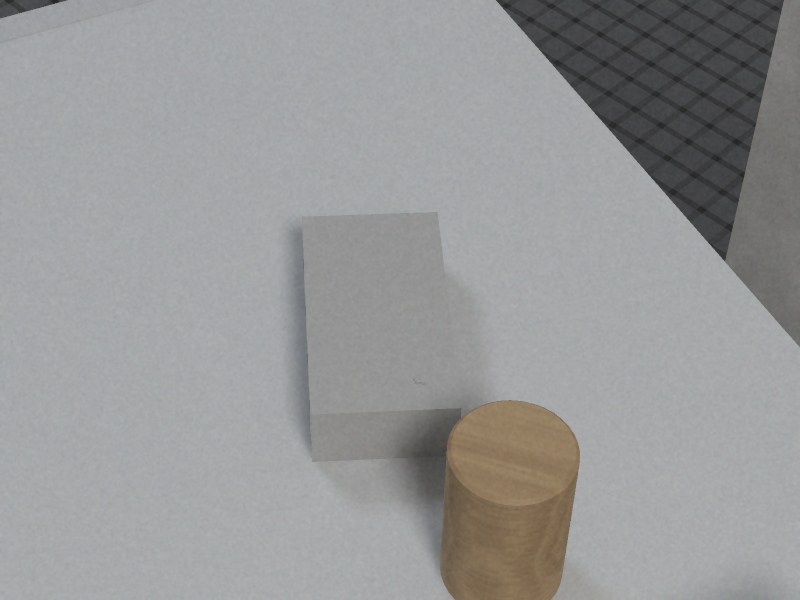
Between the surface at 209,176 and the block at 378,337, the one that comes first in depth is the block at 378,337.
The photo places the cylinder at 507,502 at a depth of 29.5 centimetres.
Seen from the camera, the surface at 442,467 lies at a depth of 34.7 centimetres.
